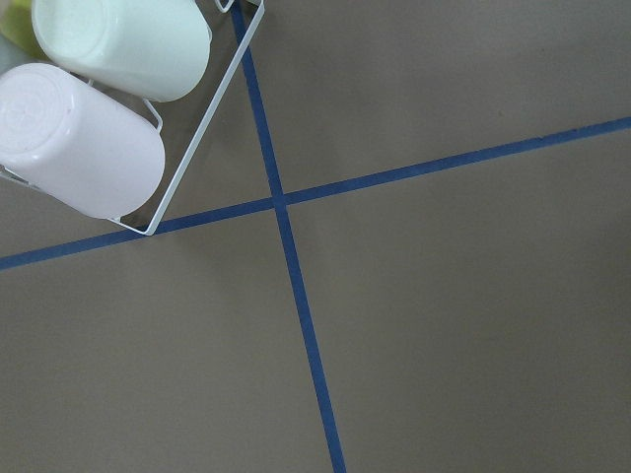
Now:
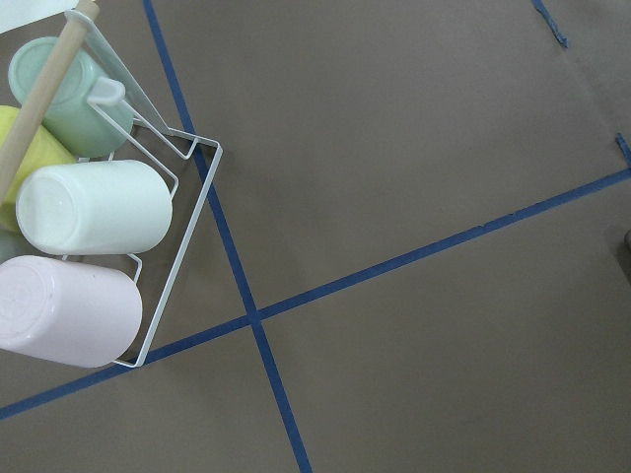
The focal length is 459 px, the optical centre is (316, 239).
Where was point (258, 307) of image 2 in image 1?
[285, 191]
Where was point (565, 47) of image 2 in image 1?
out of view
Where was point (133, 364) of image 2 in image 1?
[143, 231]
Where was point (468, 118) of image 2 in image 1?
[547, 15]
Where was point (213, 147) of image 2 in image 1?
[255, 5]
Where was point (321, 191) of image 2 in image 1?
[371, 73]
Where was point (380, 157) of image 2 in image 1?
[441, 44]
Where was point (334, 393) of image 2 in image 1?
[355, 291]
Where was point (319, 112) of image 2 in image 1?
out of view
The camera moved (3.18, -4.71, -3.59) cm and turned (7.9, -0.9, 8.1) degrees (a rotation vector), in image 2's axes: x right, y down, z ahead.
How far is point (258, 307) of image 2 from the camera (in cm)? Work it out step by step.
In image 1: (285, 191)
Lens distortion: small
Corrected for the turn = (285, 191) rotated by (-7.9, 0.9, -8.1) degrees = (290, 259)
Disparity in y = 259 - 307 = -48 px
Pixels from centre = 259 - 239 = 20 px
Depth = (focal length · move down - pixels from centre · move ahead) / disparity = (459 · (-4.71) - 20 · (-3.59)) / (-48) = (-2161.89 - (-71.8)) / (-48) = -2090.09 / (-48) = 43.5 cm
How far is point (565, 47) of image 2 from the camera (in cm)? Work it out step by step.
In image 1: out of view, so can't triangulate
Depth by eye ≈ 48.4 cm
